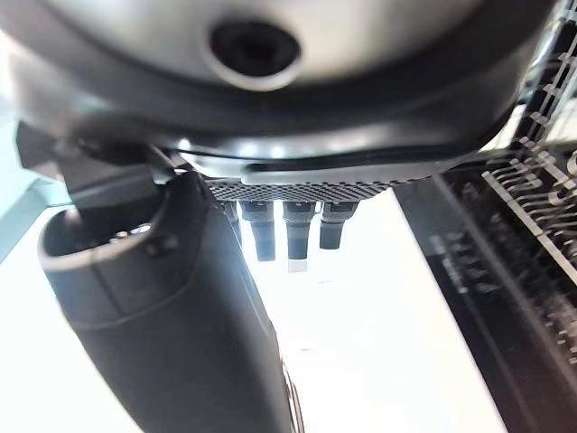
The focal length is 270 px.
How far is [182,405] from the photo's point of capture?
61mm

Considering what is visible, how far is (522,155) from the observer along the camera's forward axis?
1.499 feet

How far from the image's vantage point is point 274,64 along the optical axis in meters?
0.05

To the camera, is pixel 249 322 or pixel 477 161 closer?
pixel 249 322

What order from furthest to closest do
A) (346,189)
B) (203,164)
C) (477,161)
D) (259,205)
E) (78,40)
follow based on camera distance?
(477,161) → (259,205) → (346,189) → (203,164) → (78,40)

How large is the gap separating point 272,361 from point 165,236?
0.05 meters

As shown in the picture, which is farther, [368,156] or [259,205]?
[259,205]

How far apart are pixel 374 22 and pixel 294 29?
0.48 inches

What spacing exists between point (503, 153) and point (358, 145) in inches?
21.53

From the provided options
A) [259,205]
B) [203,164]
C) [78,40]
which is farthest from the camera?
[259,205]

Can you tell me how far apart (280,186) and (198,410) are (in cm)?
6.5

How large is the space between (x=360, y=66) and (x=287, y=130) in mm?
17

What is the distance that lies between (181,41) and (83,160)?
0.094 feet

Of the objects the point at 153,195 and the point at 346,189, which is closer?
the point at 153,195

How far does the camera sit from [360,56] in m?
0.05

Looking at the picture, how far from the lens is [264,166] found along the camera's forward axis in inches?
2.62

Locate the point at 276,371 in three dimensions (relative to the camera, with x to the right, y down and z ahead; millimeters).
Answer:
(-3, 47, 80)

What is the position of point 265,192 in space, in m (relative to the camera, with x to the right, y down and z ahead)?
(-0.008, -0.009, 0.097)

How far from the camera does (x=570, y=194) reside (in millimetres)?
390

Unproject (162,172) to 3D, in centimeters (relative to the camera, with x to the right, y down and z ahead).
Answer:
(-2.6, -0.9, 5.7)

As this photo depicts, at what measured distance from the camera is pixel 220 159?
0.206 ft

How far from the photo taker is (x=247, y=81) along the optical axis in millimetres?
51

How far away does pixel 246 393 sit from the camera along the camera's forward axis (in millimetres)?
70
